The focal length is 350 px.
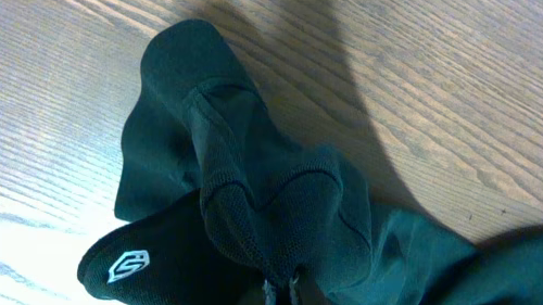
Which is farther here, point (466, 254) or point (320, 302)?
point (466, 254)

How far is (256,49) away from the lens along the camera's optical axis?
1.051ft

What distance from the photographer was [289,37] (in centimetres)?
32.2

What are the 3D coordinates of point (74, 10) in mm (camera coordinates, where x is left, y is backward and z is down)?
(166, -301, -120)

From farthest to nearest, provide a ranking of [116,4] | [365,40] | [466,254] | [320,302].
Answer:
[466,254] → [365,40] → [116,4] → [320,302]

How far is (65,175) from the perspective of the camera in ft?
1.033

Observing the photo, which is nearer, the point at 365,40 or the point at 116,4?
the point at 116,4

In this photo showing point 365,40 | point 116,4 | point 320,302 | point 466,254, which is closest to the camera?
point 320,302

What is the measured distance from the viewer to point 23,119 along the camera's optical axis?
0.307 m

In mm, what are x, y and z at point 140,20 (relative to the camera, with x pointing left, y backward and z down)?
(112, -308, -114)

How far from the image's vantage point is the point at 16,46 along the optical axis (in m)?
0.300

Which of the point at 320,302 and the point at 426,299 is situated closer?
the point at 320,302

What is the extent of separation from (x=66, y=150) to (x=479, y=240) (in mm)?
416

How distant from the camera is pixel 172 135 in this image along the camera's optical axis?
0.915ft

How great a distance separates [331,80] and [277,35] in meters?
0.065

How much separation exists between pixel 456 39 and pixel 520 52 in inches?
2.85

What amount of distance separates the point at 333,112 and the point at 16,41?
10.99 inches

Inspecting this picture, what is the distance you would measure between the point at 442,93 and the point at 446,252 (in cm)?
16.1

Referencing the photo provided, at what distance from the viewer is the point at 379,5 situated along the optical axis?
0.327 m

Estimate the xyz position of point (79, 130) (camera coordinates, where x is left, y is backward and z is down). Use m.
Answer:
(0.167, -0.312, -0.019)

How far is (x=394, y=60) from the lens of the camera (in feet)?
1.098

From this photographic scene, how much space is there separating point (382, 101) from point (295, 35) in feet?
0.341

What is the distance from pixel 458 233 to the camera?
36.2cm
